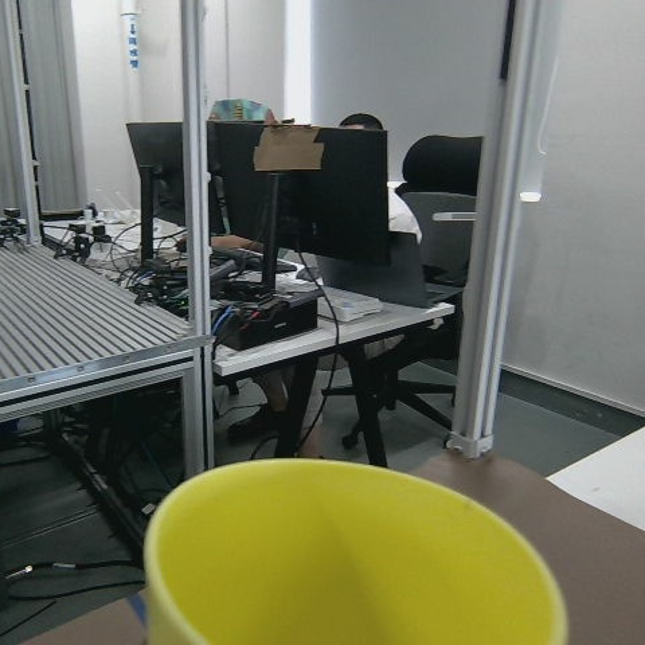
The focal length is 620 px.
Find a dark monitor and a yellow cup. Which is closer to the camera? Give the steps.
Dark monitor: at (332, 207), depth ~ 153.5 cm
Yellow cup: at (273, 551), depth ~ 15.1 cm
Depths: 15.1 < 153.5
Closer to the camera: yellow cup
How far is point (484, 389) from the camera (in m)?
0.645
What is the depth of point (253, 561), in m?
0.148
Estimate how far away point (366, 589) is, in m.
0.152
